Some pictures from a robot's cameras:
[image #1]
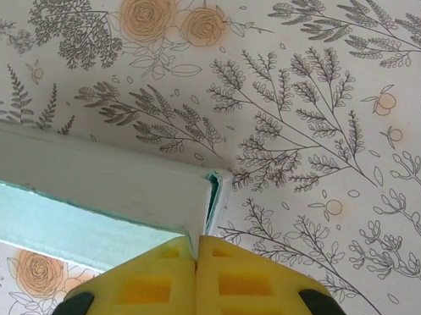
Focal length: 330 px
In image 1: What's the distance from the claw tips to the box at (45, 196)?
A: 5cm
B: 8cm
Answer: A
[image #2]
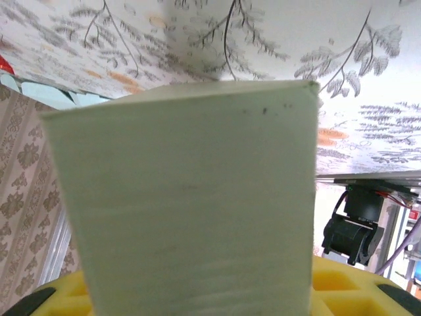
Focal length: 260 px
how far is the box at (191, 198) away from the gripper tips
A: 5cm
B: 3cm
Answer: A
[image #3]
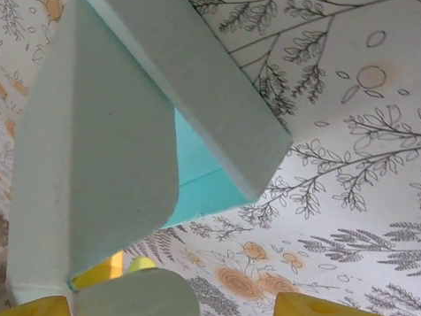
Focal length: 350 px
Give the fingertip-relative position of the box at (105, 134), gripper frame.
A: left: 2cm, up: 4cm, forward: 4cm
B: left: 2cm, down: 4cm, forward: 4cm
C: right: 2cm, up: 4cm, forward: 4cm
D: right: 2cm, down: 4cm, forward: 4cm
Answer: A
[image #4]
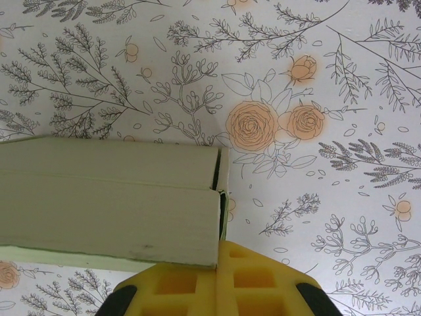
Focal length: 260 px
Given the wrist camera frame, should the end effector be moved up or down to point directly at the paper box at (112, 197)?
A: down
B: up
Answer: B
